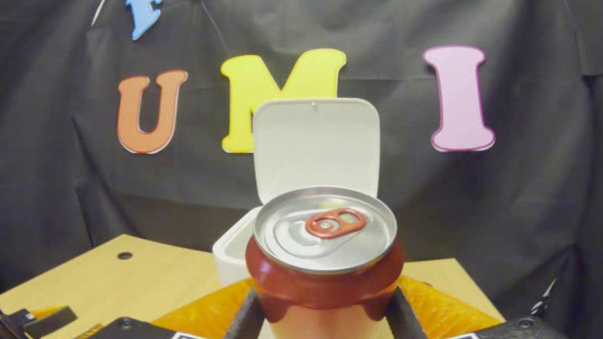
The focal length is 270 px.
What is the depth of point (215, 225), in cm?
74.6
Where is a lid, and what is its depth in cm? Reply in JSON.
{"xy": [315, 132], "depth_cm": 40.5}
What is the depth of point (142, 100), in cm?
74.4
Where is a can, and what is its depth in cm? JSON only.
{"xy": [322, 252], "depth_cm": 9.3}
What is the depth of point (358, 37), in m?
0.68
